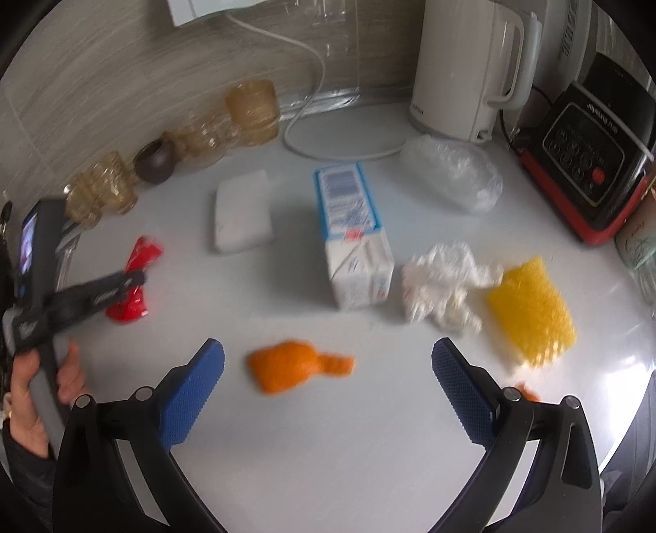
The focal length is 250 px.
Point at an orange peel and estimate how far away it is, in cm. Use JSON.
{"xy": [291, 365], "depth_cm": 18.1}
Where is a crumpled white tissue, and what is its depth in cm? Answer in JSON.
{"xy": [443, 287], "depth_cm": 17.1}
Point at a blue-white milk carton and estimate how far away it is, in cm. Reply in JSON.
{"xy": [353, 238], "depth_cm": 16.8}
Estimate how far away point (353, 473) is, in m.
0.146
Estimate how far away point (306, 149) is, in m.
0.325
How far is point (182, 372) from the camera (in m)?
0.078
